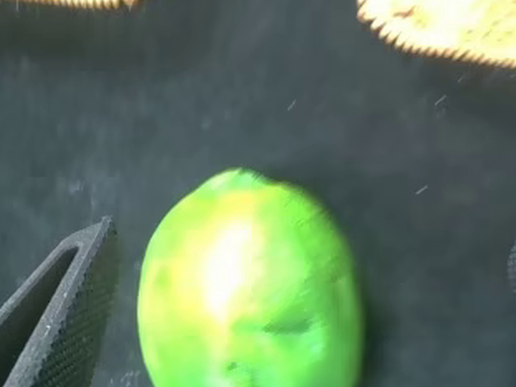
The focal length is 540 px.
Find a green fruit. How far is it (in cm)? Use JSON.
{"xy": [250, 310], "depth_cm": 13.1}
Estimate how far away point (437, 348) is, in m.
0.183
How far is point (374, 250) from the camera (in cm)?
18.8
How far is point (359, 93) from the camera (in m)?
0.193
